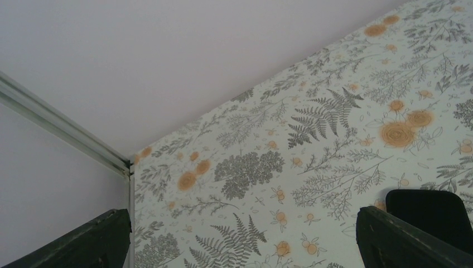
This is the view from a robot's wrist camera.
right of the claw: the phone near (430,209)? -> yes
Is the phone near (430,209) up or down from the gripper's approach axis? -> down
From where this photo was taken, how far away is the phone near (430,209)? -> ~27.9 cm
